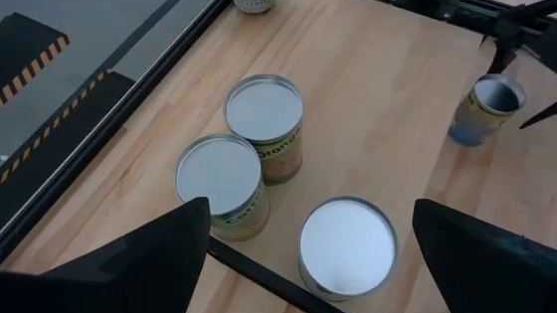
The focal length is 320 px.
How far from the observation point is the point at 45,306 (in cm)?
4.3

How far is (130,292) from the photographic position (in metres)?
0.06

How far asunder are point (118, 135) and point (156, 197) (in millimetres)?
139

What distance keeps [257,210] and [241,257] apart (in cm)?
5.6

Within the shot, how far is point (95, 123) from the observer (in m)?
0.55

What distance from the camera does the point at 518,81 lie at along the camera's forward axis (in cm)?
55.7

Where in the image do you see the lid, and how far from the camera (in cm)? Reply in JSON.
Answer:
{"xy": [347, 245], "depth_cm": 22.0}

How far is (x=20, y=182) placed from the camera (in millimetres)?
1470

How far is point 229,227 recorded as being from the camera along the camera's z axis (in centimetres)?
26.3

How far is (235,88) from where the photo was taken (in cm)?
28.2

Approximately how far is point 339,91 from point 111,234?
0.39 metres

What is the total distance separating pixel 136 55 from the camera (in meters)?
1.79

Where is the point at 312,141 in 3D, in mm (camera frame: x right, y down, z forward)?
(39, -17, 361)

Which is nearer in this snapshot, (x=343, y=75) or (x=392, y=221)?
(x=392, y=221)

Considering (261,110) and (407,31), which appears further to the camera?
(407,31)

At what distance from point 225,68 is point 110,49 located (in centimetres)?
154.0

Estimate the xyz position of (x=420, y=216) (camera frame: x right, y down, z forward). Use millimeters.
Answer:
(46, 19, 103)

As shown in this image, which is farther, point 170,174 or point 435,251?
point 170,174
